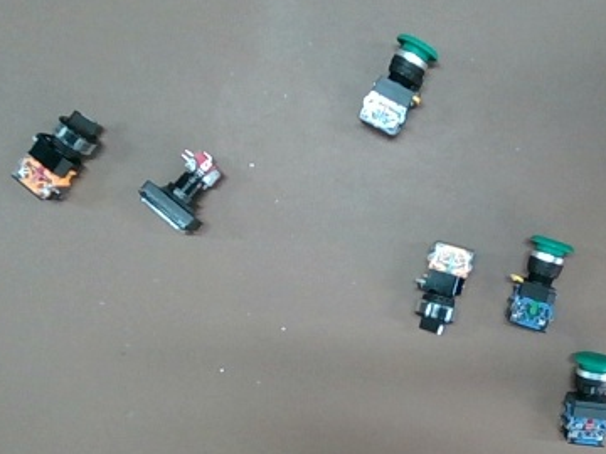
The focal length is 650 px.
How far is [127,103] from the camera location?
593 mm

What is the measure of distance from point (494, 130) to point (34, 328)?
0.440 m

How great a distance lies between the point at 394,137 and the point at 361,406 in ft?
0.780

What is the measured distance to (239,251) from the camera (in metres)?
0.580

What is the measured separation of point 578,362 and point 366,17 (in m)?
0.346

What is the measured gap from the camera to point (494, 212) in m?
0.553

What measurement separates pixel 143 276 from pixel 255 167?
137mm

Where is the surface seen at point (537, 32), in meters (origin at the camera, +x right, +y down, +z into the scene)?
(0.199, -0.164, 0.549)

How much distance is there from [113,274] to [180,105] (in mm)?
159

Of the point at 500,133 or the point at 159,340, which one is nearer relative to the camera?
the point at 500,133

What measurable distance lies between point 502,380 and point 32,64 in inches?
19.26

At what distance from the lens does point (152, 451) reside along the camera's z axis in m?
0.590

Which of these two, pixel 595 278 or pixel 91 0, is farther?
pixel 91 0

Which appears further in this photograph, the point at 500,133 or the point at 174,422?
the point at 174,422

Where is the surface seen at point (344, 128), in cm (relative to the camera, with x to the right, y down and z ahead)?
(3.7, -8.3, 57.0)

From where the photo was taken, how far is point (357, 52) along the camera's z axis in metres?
0.568

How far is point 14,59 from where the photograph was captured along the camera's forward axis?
606 millimetres

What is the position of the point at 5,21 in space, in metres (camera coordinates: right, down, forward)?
(-0.248, -0.172, 0.606)

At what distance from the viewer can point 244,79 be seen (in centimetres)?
58.1

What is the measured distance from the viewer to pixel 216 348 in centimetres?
58.3

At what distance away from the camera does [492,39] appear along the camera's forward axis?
0.554 meters
